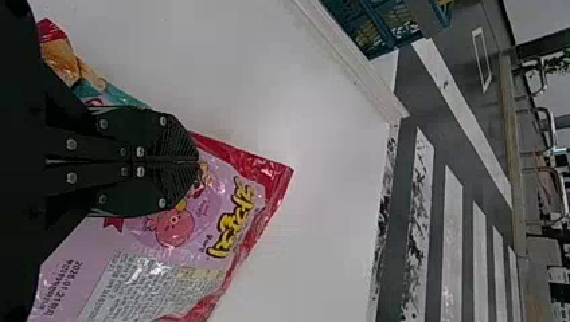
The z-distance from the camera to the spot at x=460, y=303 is 112.2 inches.
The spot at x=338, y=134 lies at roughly 19.0 inches from the camera.
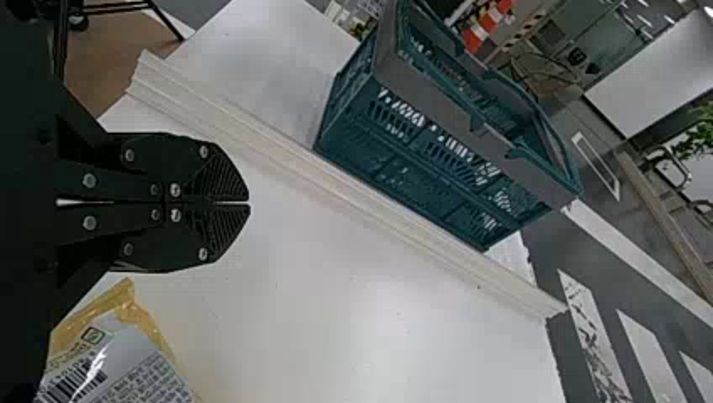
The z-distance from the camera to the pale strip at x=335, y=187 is 15.5 inches.
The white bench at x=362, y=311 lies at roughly 13.7 inches from the camera.
